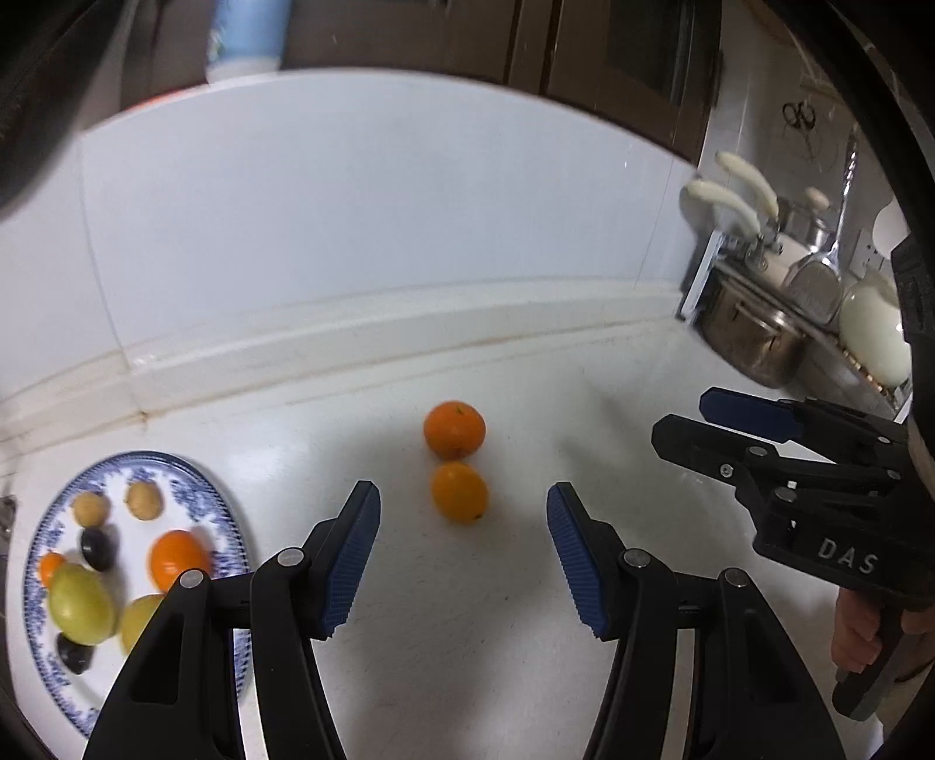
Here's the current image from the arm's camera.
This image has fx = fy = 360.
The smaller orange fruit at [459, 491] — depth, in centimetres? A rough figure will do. 20 centimetres
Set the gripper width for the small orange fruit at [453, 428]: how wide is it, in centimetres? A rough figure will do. 4 centimetres
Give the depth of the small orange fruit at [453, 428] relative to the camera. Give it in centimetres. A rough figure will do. 23 centimetres
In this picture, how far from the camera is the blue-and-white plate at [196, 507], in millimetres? 171 millimetres
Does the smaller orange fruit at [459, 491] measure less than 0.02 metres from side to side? No
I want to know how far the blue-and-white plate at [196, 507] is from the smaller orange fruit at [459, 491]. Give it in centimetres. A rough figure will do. 17 centimetres
